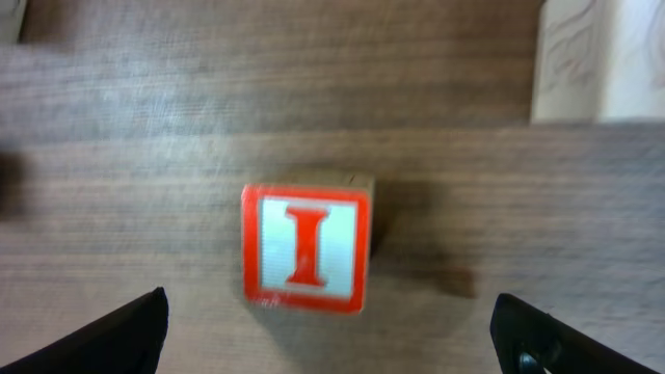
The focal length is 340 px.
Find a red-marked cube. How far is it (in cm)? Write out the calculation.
Location: (306, 212)
Edges: (243, 236), (368, 245)
Apparent size = √((368 − 243)² + (245 − 236)²) = 125 px
True size ≈ 2.9 cm
Depth = focal length × true size / apparent size = 340 × 2.9 / 125 = 7.9 cm
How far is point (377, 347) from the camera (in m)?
0.112
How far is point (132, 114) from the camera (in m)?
0.110
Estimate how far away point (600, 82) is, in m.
0.063
